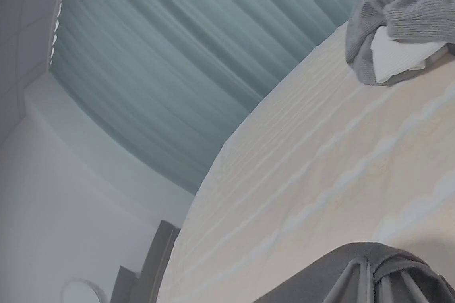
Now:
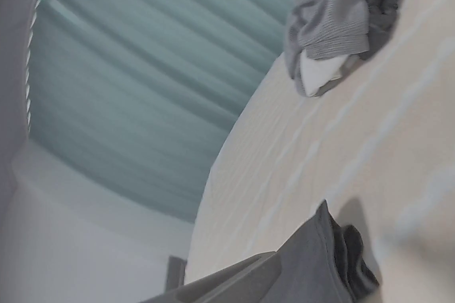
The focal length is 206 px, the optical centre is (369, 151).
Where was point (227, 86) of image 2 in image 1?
[257, 65]
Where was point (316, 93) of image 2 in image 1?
[386, 82]
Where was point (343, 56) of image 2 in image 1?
[440, 44]
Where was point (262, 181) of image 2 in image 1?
[293, 170]
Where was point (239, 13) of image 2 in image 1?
out of view
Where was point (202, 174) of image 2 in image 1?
[213, 148]
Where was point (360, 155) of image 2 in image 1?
out of view
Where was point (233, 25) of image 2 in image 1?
[277, 4]
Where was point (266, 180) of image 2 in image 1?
[301, 169]
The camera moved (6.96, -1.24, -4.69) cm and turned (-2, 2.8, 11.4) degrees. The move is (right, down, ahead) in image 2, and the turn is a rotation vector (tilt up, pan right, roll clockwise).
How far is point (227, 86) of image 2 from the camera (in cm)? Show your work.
Same point in image 1: (257, 65)
Lens distortion: too large to triangulate
Depth ~ 130.1 cm
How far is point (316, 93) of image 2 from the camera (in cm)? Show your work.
Same point in image 1: (386, 82)
Lens distortion: small
With the camera's turn undone = (386, 82) rotated by (2, -2.8, -11.4) degrees = (361, 73)
Parallax in x = 361 - 316 = 45 px
Pixels from centre = 361 - 369 = -8 px
Depth = (focal length * move right - pixels from centre * move ahead) / parallax = (206 * 6.96 - (-8) * (-4.69)) / 45 = (1433.76 - 37.52) / 45 = 1396.24 / 45 = 31.0 cm
